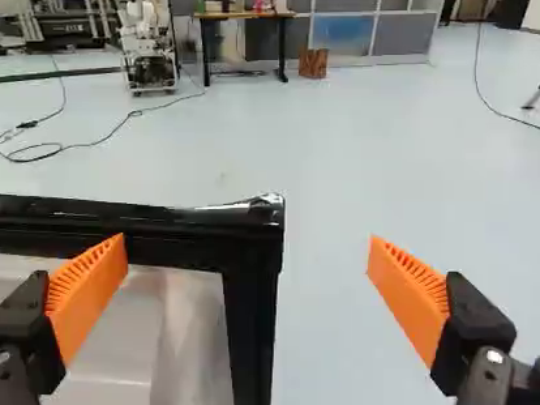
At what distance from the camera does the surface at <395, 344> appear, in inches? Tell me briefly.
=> From the lens, the surface at <395, 344> is about 39.8 in away.
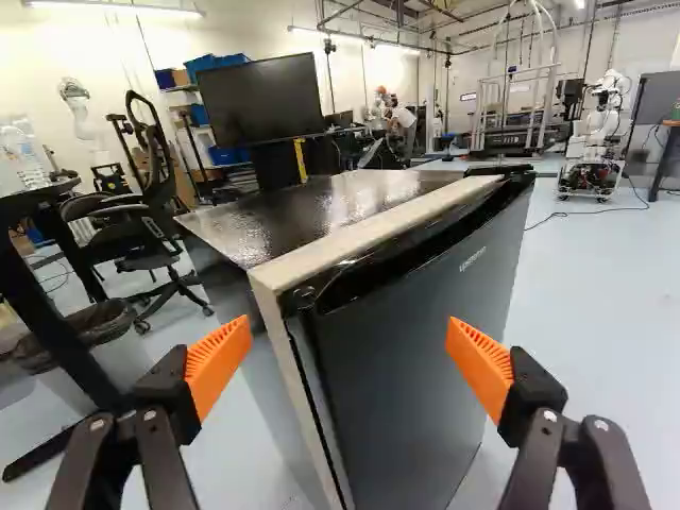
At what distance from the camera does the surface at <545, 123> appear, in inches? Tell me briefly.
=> From the lens, the surface at <545, 123> is about 176.0 in away.
